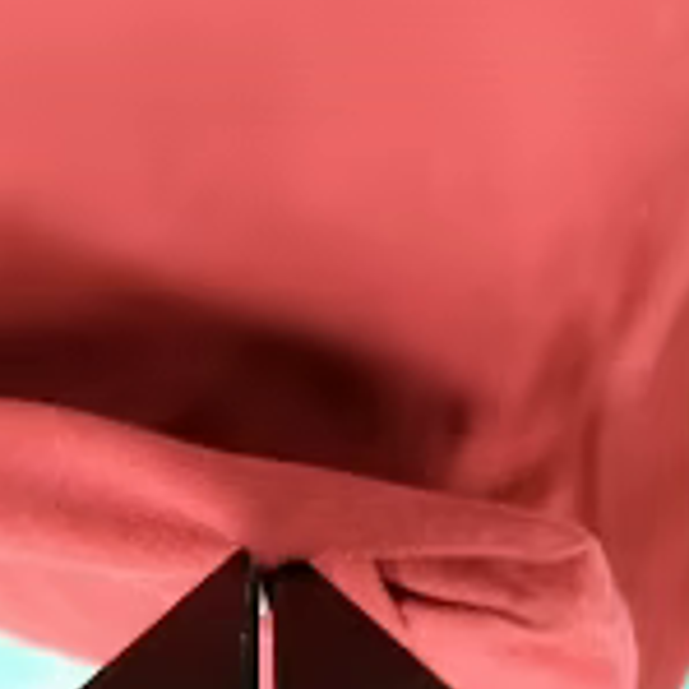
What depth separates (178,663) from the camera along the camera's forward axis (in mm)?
119

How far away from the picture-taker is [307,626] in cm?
13.2

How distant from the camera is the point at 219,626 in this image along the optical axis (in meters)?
0.13

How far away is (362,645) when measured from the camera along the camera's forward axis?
0.13m

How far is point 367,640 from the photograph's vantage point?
0.418 ft

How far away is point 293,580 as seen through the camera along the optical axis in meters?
0.15
